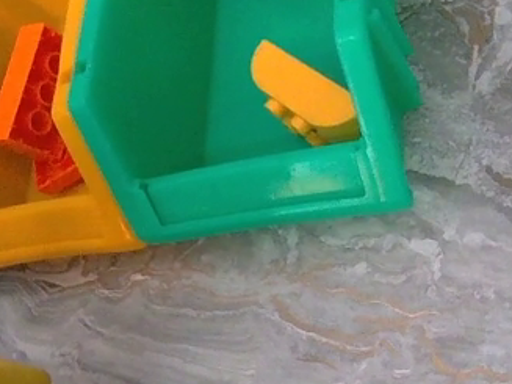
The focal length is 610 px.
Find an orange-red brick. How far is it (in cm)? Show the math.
Position in the image: (30, 105)
Opposite edges: (17, 37), (38, 189)
Span in the image = sqrt((38 - 17)^2 + (189 - 37)^2) = 153 px
Real span: about 7.9 cm
Depth = focal length * real span / span in the image = 610 * 7.9 / 153 = 31.5 cm
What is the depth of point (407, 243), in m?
0.246
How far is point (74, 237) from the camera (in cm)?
27.3
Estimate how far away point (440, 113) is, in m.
0.258
